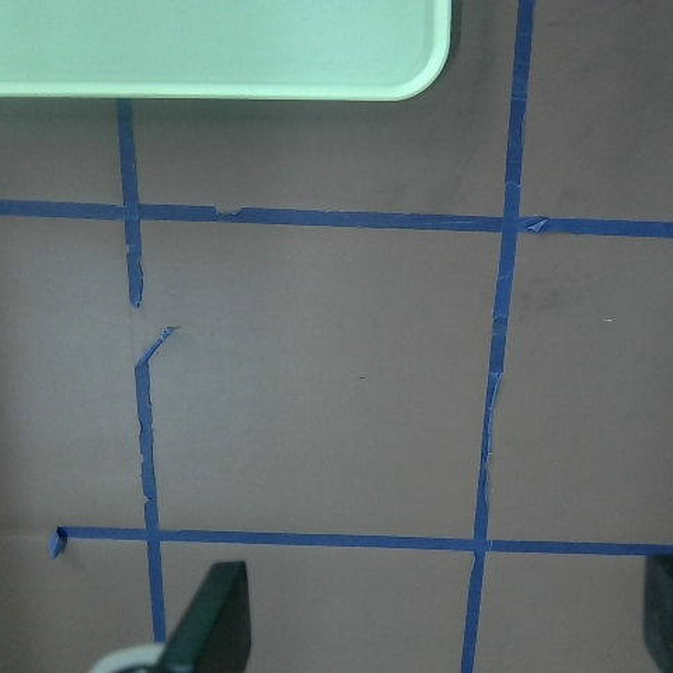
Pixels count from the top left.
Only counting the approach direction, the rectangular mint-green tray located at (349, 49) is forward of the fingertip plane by 24.6 centimeters.
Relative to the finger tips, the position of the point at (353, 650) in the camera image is lower.
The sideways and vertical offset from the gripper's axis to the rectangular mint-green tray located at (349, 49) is 4.0 centimeters left and 20.4 centimeters up.
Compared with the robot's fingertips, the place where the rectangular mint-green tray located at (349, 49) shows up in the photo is higher.
